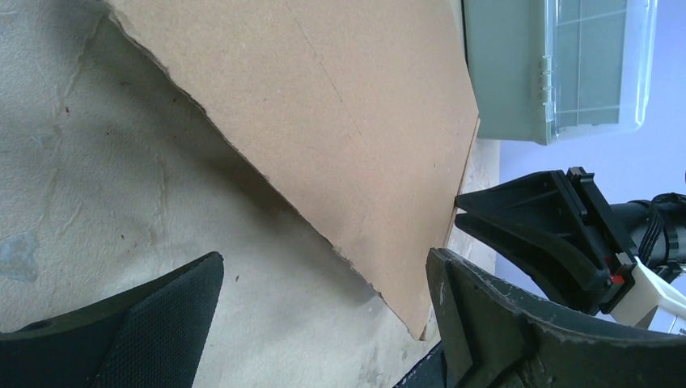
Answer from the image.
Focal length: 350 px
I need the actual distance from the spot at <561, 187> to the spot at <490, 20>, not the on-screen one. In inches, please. 12.3
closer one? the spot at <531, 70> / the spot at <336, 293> spot at <336, 293>
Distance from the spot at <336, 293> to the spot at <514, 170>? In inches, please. 25.7
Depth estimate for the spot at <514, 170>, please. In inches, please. 30.8
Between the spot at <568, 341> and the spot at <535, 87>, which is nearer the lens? spot at <568, 341>
